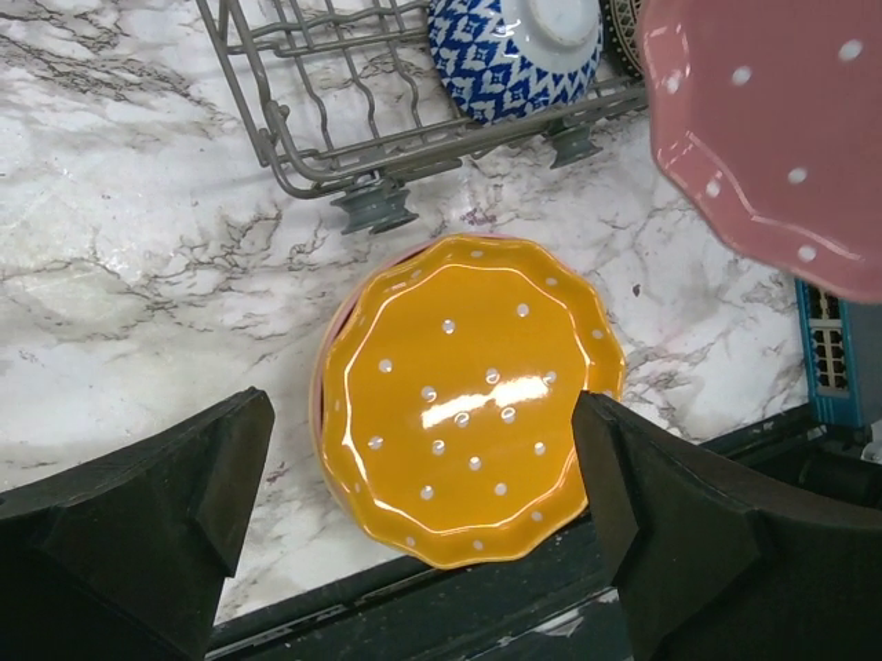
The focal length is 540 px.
Counting only the direction the gripper points, the pink plate at (766, 88) is ahead of the jaw tips by 11.5 cm.
The pink plate at (766, 88) lies to the gripper's right.
The sideways correction needed to align the end effector with the scalloped orange-yellow plate at (460, 361) is 1.6 cm right.
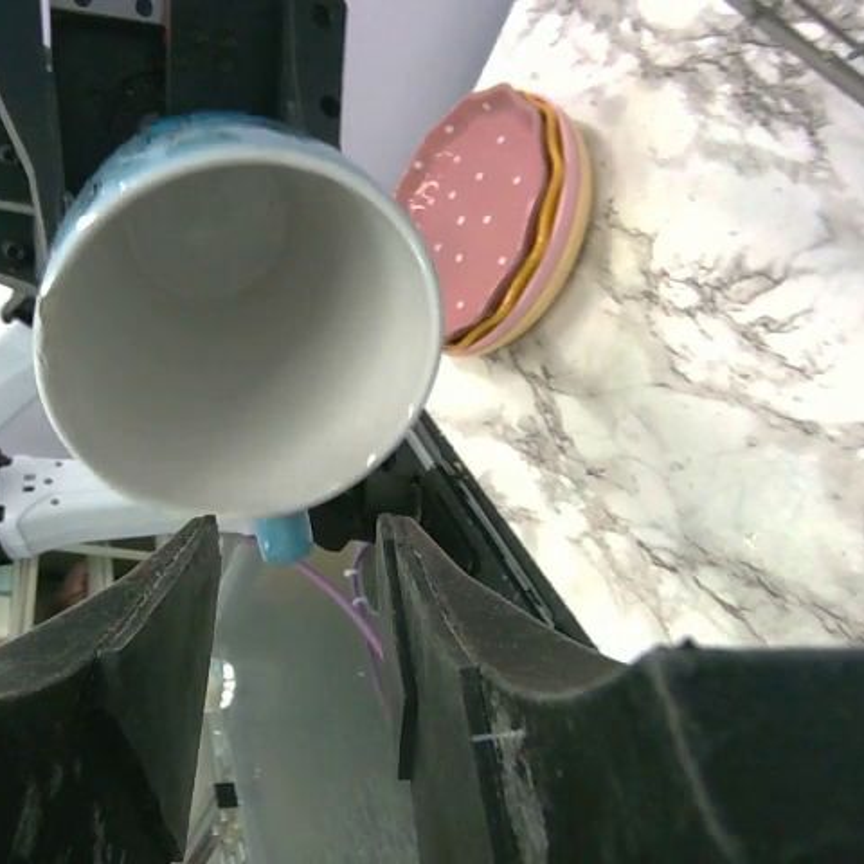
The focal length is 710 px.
Counting only the direction the gripper points, the rack at (854, 49) is ahead of the jaw tips by 28.7 cm.
The rack at (854, 49) lies to the gripper's right.
The sideways correction needed to align the end effector with the mug at (238, 328) is 1.9 cm left.
